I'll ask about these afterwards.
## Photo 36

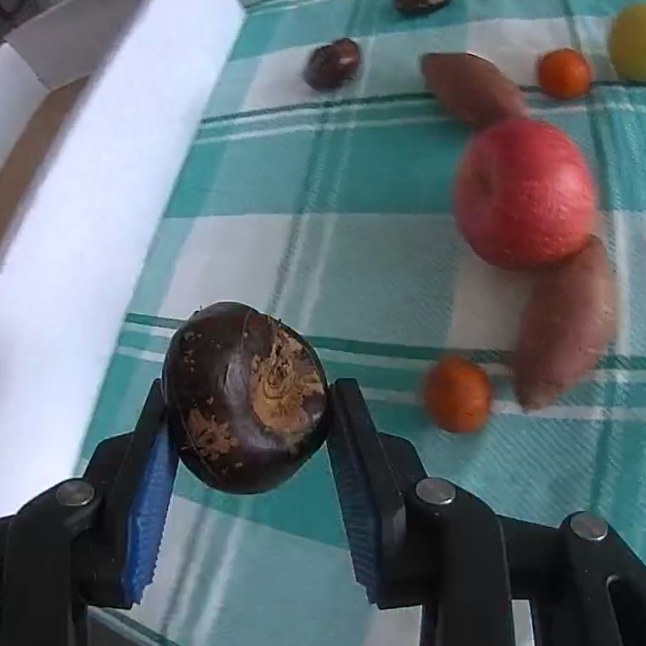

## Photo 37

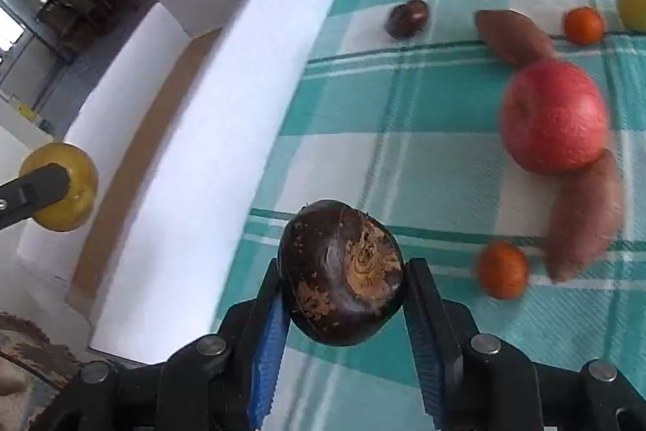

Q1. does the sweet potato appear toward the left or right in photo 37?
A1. right

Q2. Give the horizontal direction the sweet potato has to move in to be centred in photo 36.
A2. left

